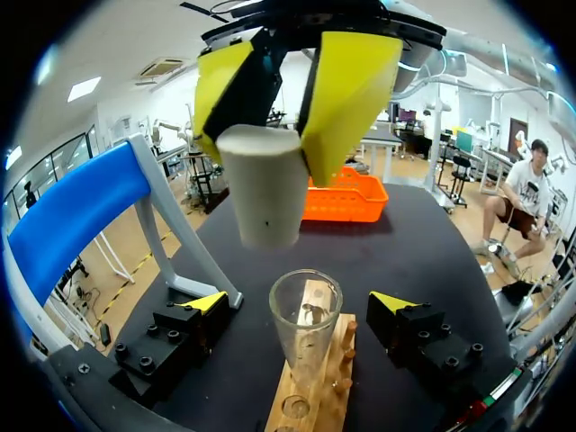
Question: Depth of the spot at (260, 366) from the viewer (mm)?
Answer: 192 mm

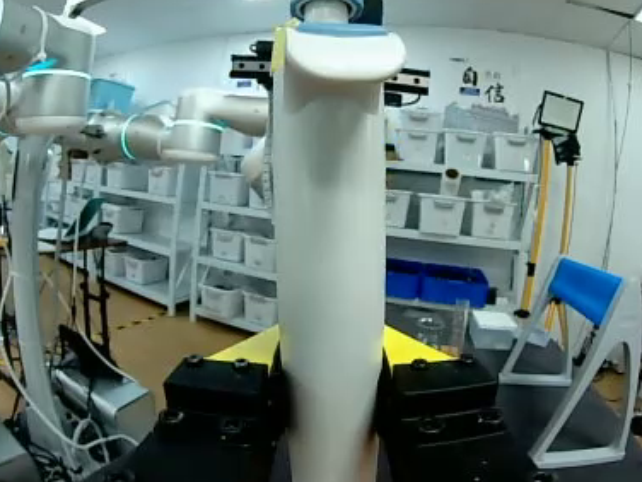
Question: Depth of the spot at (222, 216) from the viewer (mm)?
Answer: 3130 mm

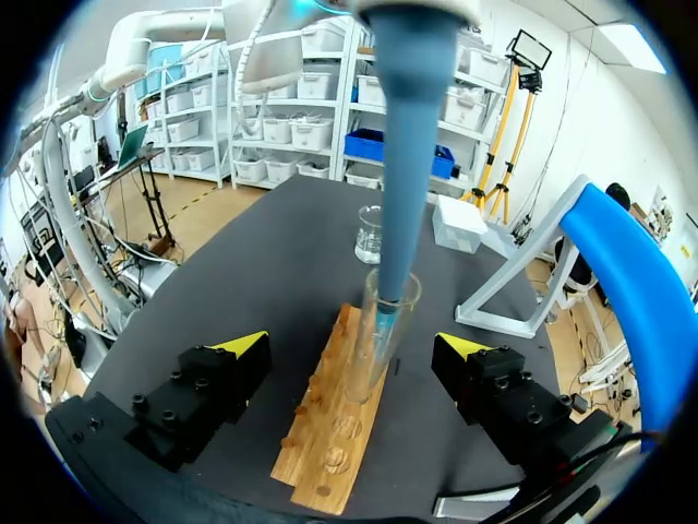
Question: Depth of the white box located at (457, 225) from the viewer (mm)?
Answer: 434 mm

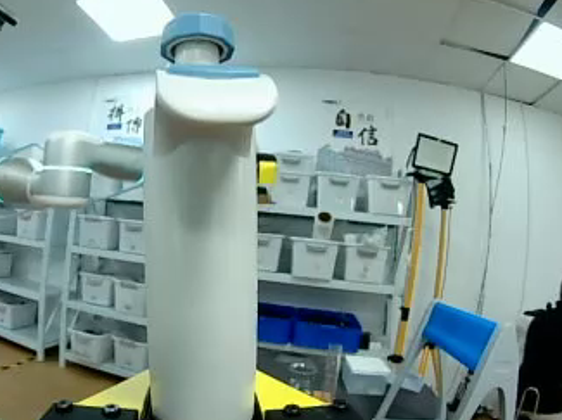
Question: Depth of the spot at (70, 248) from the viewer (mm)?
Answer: 2332 mm

